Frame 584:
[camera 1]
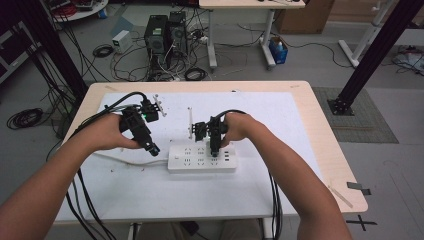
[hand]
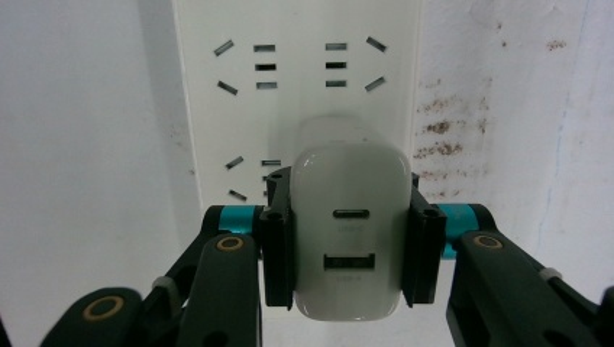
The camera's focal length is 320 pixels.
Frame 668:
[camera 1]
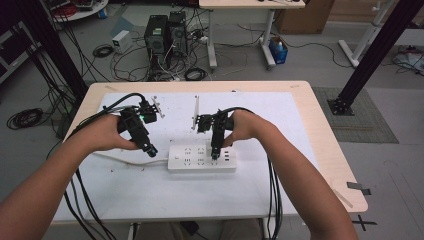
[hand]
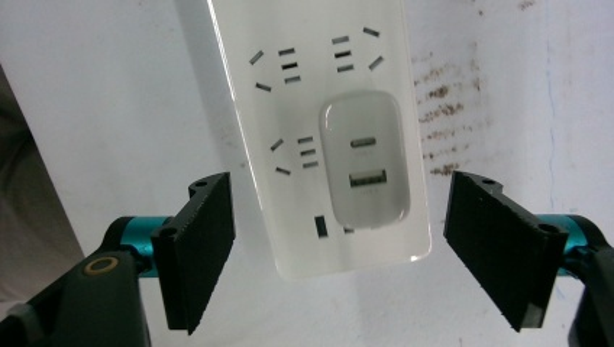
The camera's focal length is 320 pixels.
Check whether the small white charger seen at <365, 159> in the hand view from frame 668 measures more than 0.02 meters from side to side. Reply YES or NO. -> YES
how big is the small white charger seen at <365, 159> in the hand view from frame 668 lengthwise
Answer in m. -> around 0.070 meters
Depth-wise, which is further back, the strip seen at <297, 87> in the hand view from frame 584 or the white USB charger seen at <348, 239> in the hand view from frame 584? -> The strip is the farther one.
